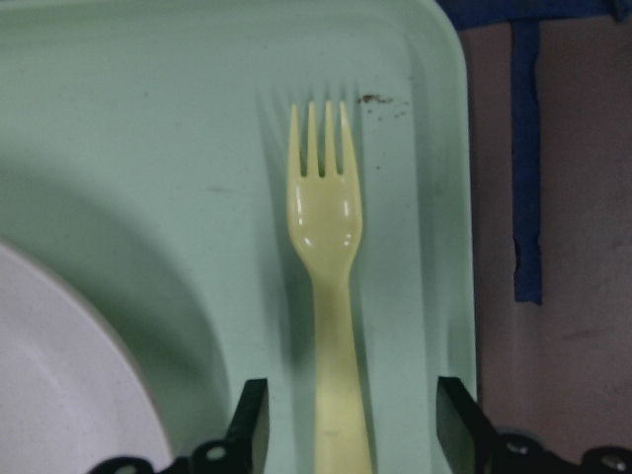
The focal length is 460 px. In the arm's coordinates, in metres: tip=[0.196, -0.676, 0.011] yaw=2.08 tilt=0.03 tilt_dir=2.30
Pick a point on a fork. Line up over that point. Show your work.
Fork: at (323, 202)
Going straight down, the gripper lands at: (351, 399)
Gap right in the image ~ -0.009 m
Gap up in the image ~ 0.070 m
Image right, in the arm's axes = (cos(yaw), sin(yaw)) = (cos(2.08), sin(2.08)) = (-0.487, 0.873)
Image up, in the arm's axes = (-sin(yaw), cos(yaw)) = (-0.873, -0.487)
Move = gap right * image right + gap up * image up = -0.009 * (-0.487, 0.873) + 0.070 * (-0.873, -0.487) = (-0.057, -0.042) m
Target = tip + move = (0.196, -0.676) + (-0.057, -0.042) = (0.139, -0.718) m
Distance to move = sqrt((-0.057)**2 + (-0.042)**2) = 0.071 m
Already lined up (within 0.02 m)? 0.071 >= 0.02, so no
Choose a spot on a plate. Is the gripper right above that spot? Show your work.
Plate: at (77, 409)
Going straight down, the gripper lands at: (351, 399)
Gap right in the image ~ -0.100 m
Gap up in the image ~ -0.003 m
Image right, in the arm's axes = (cos(yaw), sin(yaw)) = (cos(2.08), sin(2.08)) = (-0.487, 0.873)
Image up, in the arm's axes = (-sin(yaw), cos(yaw)) = (-0.873, -0.487)
Move = gap right * image right + gap up * image up = -0.100 * (-0.487, 0.873) + (-0.003) * (-0.873, -0.487) = (0.051, -0.086) m
Target = tip + move = (0.196, -0.676) + (0.051, -0.086) = (0.247, -0.762) m
Distance to move = sqrt(0.051**2 + (-0.086)**2) = 0.100 m
Lined up (within 0.02 m)? 0.100 >= 0.02, so no
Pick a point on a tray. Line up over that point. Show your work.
Tray: at (145, 109)
Going straight down, the gripper lands at: (351, 399)
Gap right in the image ~ -0.068 m
Gap up in the image ~ 0.103 m
Image right, in the arm's axes = (cos(yaw), sin(yaw)) = (cos(2.08), sin(2.08)) = (-0.487, 0.873)
Image up, in the arm's axes = (-sin(yaw), cos(yaw)) = (-0.873, -0.487)
Move = gap right * image right + gap up * image up = -0.068 * (-0.487, 0.873) + 0.103 * (-0.873, -0.487) = (-0.057, -0.110) m
Target = tip + move = (0.196, -0.676) + (-0.057, -0.110) = (0.139, -0.786) m
Distance to move = sqrt((-0.057)**2 + (-0.110)**2) = 0.124 m
Already lined up (within 0.02 m)? 0.124 >= 0.02, so no
